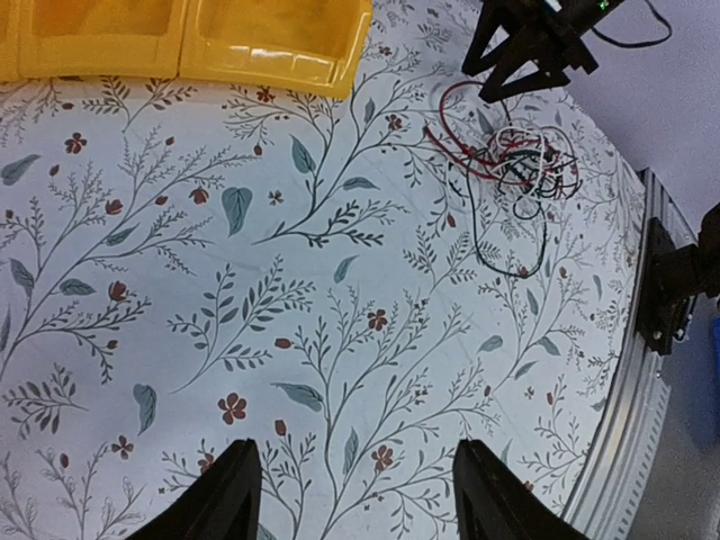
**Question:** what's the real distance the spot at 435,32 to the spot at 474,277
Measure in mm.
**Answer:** 284

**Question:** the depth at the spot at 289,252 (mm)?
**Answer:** 235

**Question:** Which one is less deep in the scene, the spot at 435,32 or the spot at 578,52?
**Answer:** spot at 578,52

